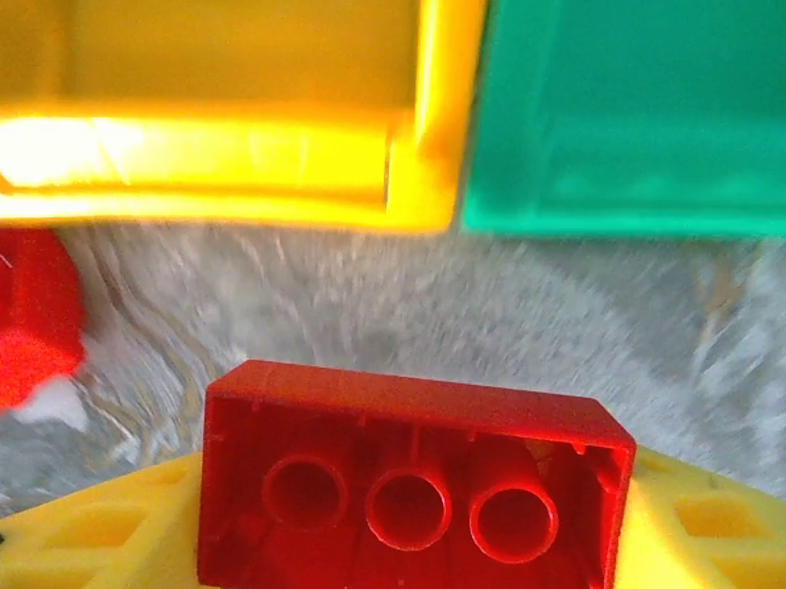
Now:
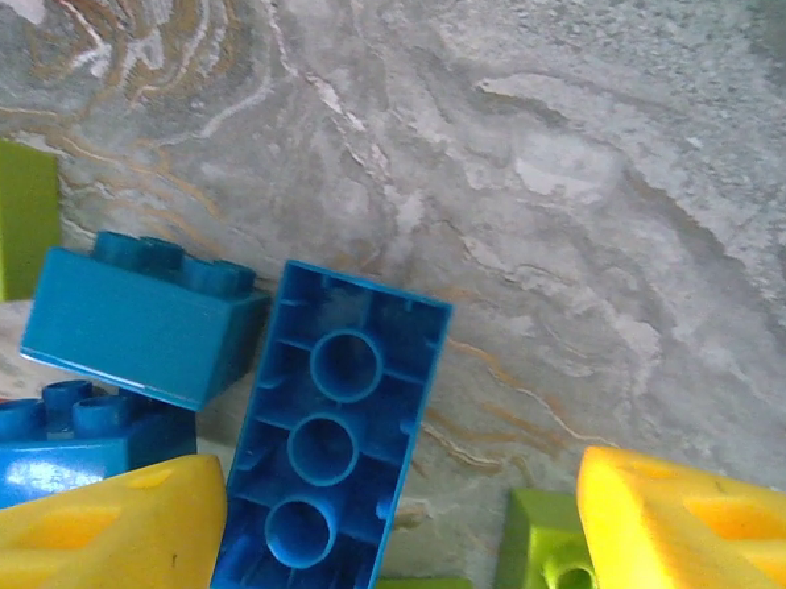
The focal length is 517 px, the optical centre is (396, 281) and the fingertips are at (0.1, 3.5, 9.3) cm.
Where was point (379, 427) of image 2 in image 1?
out of view
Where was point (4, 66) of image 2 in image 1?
[64, 466]
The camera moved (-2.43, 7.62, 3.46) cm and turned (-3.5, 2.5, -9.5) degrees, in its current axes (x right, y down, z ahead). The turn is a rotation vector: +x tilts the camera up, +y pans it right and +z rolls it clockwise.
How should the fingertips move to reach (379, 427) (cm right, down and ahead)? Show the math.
In image 1: out of view, so can't triangulate
Depth ≈ 10.4 cm
Right of the camera = (x − centre x) × depth ÷ focal length = (379 − 396) × 10.4 ÷ 517 = -0.3 cm
Down from the camera = (y − centre y) × depth ÷ focal length = (427 − 281) × 10.4 ÷ 517 = 2.9 cm
From the fingertips = (right, down, depth) − fingertips = (-0.3, 2.9, 10.4) − (0.1, 3.5, 9.3) = (-0.4, -0.6, 1.1) cm
Would closing now pinch that exact spot? maybe
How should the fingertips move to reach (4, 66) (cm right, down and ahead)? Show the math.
In image 1: (64, 466)
Lens distortion: small
With the camera's turn undone = (64, 466) rotated by (3.5, -2.5, 9.5) degrees = (13, 377)
Parallax in y = 377 − 66 = 311 px
Pixels from centre = 377 − 281 = 96 px
Depth = (focal length × move down − pixels from centre × move ahead) ÷ parallax = (517 × 7.62 − 96 × 3.46) ÷ 311 = (3939.54 − 332.16) ÷ 311 = 3607.38 ÷ 311 = 11.6 cm
Right of the camera = (x − centre x) × depth ÷ focal length = (4 − 396) × 11.6 ÷ 517 = -8.8 cm
Down from the camera = (y − centre y) × depth ÷ focal length = (66 − 281) × 11.6 ÷ 517 = -4.8 cm
From the fingertips = (right, down, depth) − fingertips = (-8.8, -4.8, 11.6) − (0.1, 3.5, 9.3) = (-8.9, -8.3, 2.3) cm
Would closing now pinch that exact spot? no
